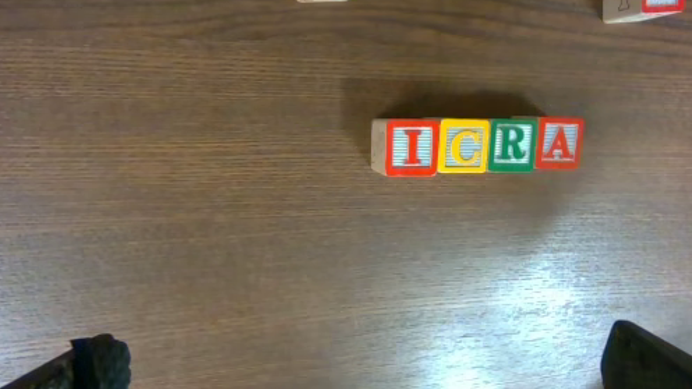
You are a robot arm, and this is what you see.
Prompt: How far back from the lens is the point at (514, 385)?
Response: approximately 32.7 centimeters

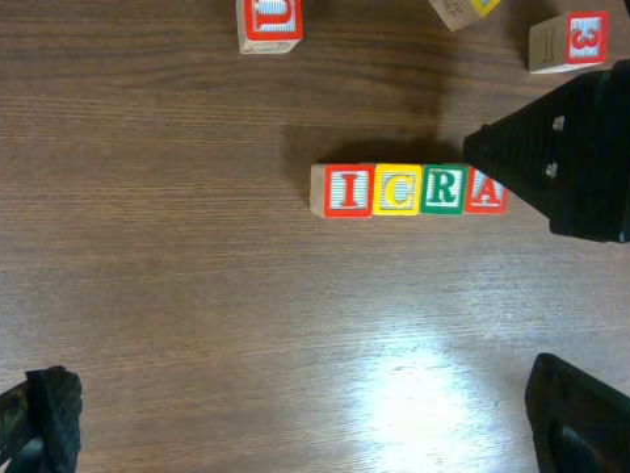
Prompt: How far back from the lens is the point at (622, 358)?
Response: approximately 37.5 centimeters

